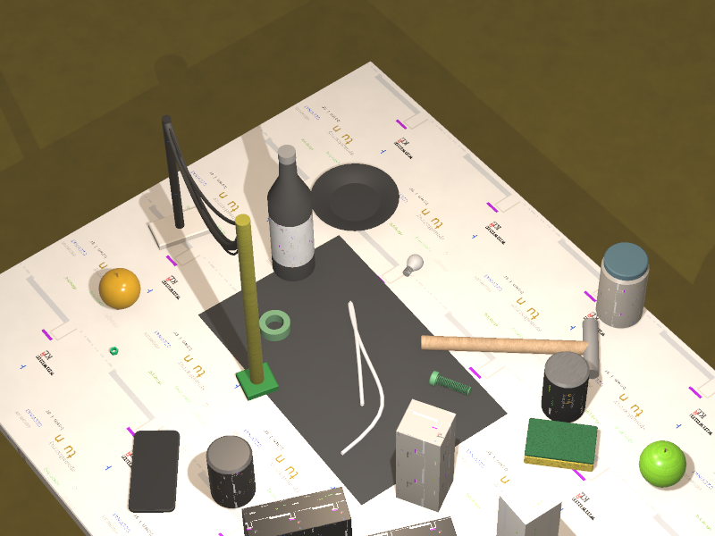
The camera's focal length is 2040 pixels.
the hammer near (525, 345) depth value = 348 cm
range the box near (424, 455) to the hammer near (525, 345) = 38 cm
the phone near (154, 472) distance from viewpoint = 335 cm
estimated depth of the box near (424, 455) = 319 cm
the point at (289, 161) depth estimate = 340 cm
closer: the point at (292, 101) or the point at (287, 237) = the point at (287, 237)
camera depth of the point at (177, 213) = 364 cm
